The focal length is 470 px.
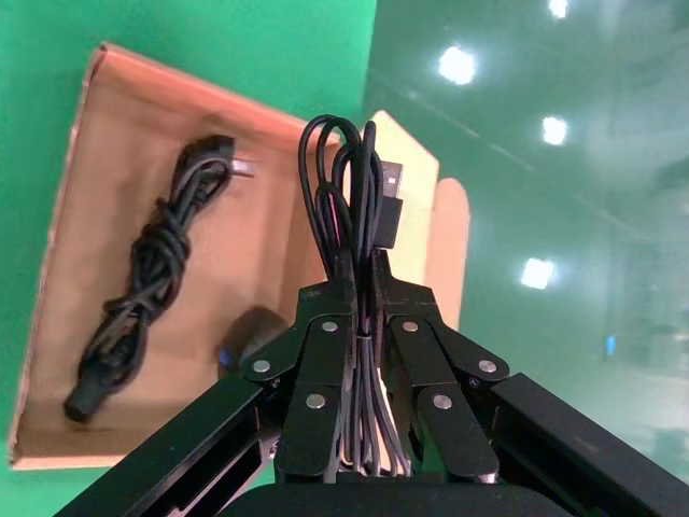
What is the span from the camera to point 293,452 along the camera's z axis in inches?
3.12

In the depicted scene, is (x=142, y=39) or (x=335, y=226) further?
(x=142, y=39)

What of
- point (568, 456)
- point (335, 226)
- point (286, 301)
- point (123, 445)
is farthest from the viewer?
point (286, 301)

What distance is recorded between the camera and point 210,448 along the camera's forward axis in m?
0.086

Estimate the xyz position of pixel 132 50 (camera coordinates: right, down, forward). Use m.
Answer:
(-0.143, -0.141, 0.314)

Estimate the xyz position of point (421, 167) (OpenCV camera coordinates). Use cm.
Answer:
(6.8, -8.1, 41.9)

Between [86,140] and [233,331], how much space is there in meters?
0.161

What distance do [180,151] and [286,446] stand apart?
291 mm

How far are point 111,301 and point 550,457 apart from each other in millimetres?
277

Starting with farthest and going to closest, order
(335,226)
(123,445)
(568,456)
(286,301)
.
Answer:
1. (286,301)
2. (123,445)
3. (335,226)
4. (568,456)

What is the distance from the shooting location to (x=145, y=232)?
1.008 ft

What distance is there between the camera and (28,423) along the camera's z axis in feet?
0.860

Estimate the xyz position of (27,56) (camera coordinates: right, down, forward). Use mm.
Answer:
(-189, -121, 275)

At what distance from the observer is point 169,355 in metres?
0.315

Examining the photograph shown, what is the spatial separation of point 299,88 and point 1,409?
1.019ft

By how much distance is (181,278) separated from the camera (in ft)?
1.041

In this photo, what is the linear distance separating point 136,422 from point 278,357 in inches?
9.57

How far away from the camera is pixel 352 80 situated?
434 mm

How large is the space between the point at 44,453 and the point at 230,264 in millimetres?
164

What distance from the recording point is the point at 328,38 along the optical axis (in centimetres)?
41.9

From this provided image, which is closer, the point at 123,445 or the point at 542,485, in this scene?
the point at 542,485

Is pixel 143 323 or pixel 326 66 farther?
pixel 326 66

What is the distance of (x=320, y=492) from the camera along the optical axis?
0.069 metres
